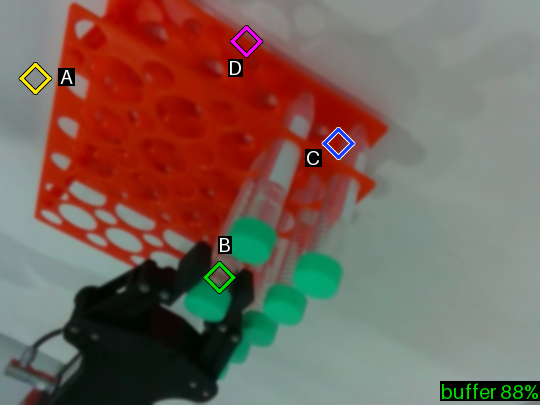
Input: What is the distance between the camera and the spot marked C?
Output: About 29.9 cm from the camera.
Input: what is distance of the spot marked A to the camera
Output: That's 35.5 cm.
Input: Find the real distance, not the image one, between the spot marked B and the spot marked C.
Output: Around 10.5 cm, point to point.
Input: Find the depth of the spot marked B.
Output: About 25.8 cm.
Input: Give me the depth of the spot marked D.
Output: Depth: 27.2 cm.
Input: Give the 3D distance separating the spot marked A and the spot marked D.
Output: Estimated: 17.1 cm.
